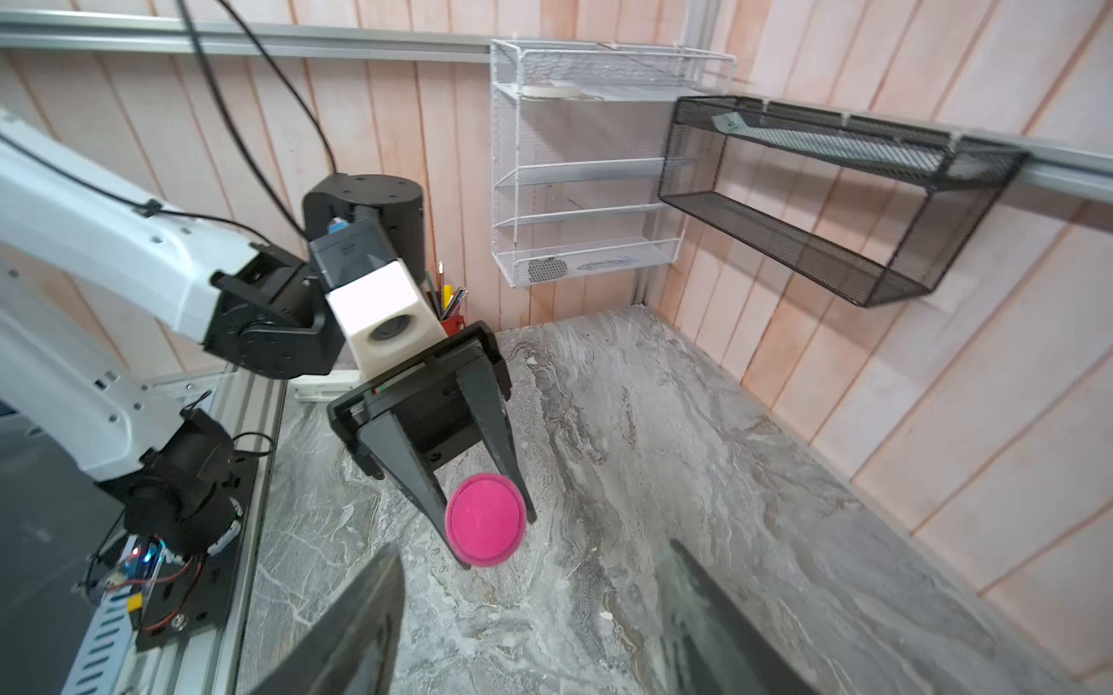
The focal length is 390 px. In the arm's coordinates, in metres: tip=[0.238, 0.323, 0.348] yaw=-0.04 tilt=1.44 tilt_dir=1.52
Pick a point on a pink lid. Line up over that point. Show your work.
Pink lid: at (484, 515)
Spot straight below the gripper: below the image
Error right in the image ≈ -0.020 m
Error up in the image ≈ 0.043 m
Image right, in the arm's axes = (cos(yaw), sin(yaw)) = (cos(-0.04), sin(-0.04)) = (0.999, -0.040)
Image up, in the arm's axes = (-sin(yaw), cos(yaw)) = (0.040, 0.999)
Move = error right · image right + error up · image up = -0.020 · (0.999, -0.040) + 0.043 · (0.040, 0.999) = (-0.018, 0.044) m
Target = tip + move = (0.238, 0.323) + (-0.018, 0.044) = (0.220, 0.367) m
Length of the move = √((-0.018)² + 0.044²) = 0.048 m
Lined up to begin with (within 0.02 m)? 0.048 ≥ 0.02, so no
